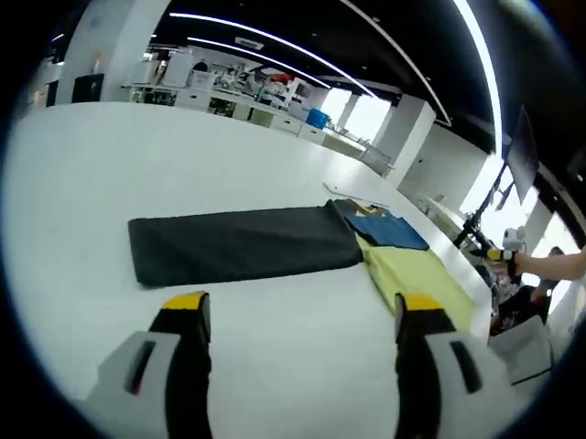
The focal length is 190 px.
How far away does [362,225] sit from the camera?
1.293ft

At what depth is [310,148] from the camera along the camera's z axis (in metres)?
0.89

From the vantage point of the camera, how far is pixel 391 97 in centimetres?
465.5

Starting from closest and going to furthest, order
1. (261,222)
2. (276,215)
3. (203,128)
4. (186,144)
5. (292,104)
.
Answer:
1. (261,222)
2. (276,215)
3. (186,144)
4. (203,128)
5. (292,104)

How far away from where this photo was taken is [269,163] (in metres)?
0.48

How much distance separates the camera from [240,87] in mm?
4623

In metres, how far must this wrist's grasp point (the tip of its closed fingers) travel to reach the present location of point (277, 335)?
0.06

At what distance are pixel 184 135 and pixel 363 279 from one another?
1.714ft

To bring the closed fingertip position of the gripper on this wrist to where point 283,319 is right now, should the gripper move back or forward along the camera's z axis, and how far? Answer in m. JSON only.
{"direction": "forward", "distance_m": 0.036}

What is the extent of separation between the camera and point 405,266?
1.106 feet

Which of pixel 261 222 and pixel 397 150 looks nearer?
pixel 261 222

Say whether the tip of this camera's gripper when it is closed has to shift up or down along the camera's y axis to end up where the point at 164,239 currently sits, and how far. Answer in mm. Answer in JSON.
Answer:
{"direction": "up", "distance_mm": 24}

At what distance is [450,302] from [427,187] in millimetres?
5189

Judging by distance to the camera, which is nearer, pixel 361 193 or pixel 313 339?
pixel 313 339

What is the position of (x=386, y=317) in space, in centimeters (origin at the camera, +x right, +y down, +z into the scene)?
(11.4, 13.6, 21.0)

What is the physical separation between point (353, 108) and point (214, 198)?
7.03 meters

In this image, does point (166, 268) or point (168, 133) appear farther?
point (168, 133)

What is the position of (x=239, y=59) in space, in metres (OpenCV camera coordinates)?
(-1.938, -4.898, 4.417)

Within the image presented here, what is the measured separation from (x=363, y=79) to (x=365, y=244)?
241.60 inches

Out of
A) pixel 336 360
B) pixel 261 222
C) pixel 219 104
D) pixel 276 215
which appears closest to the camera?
pixel 336 360

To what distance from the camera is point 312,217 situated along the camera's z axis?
0.34m

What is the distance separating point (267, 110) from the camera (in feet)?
7.05

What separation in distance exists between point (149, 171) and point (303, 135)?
2.38 m

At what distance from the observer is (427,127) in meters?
3.79

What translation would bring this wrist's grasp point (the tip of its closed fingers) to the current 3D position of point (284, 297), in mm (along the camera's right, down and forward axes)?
(-14, 34, 58)

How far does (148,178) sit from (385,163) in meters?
3.13

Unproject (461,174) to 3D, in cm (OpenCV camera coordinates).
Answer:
(410.1, -102.5, 355.0)
